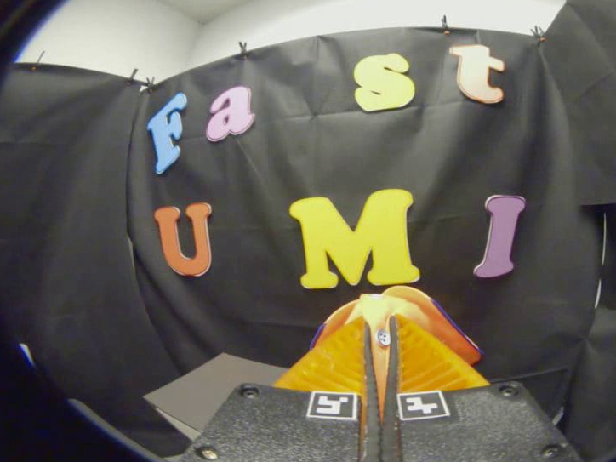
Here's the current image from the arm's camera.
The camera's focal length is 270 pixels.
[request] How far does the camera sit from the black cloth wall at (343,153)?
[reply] About 0.78 m
